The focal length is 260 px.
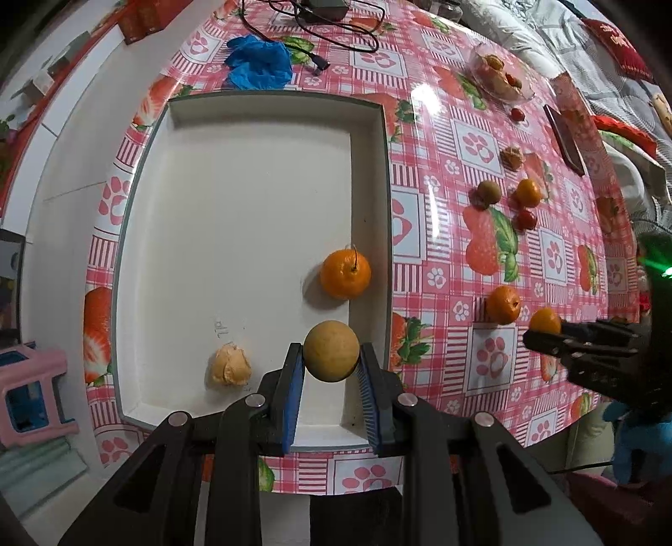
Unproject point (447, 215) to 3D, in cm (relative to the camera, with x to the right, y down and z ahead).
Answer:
(12.3, -7.3, 24.6)

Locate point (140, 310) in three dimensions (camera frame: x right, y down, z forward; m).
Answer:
(-0.177, 0.023, 0.193)

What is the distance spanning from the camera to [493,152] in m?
0.271

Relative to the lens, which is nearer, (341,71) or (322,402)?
(322,402)

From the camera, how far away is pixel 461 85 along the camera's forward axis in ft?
0.918

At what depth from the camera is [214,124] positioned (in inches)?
8.61

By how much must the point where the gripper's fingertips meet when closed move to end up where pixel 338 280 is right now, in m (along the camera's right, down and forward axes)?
(0.006, -0.038, 0.061)

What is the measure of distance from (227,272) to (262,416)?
15.8 centimetres

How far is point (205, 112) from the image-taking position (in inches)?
8.15

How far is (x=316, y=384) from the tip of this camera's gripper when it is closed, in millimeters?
96

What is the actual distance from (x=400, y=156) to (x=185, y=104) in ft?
0.785

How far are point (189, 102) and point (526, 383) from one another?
506 millimetres

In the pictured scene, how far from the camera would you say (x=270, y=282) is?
21.3 cm

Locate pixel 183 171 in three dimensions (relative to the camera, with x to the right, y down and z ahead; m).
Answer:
(-0.146, -0.113, 0.210)

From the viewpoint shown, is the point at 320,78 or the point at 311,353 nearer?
the point at 311,353

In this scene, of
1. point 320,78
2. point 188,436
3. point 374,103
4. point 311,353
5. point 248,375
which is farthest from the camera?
point 320,78

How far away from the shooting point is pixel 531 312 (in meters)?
0.253

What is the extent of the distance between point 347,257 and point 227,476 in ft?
0.542

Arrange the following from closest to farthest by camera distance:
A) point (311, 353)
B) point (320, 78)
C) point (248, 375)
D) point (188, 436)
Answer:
point (188, 436) → point (311, 353) → point (248, 375) → point (320, 78)

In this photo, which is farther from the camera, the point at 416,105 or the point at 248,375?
the point at 416,105

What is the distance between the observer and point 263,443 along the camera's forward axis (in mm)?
65

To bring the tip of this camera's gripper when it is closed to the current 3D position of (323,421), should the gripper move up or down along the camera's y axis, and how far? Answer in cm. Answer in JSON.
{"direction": "down", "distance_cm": 8.6}

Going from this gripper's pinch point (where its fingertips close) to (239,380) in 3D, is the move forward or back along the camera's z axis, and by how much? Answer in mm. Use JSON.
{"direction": "forward", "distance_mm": 47}

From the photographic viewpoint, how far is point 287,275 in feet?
0.708

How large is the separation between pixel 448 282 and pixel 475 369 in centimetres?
9.9

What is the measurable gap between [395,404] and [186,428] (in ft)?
0.225

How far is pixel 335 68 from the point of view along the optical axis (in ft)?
0.821
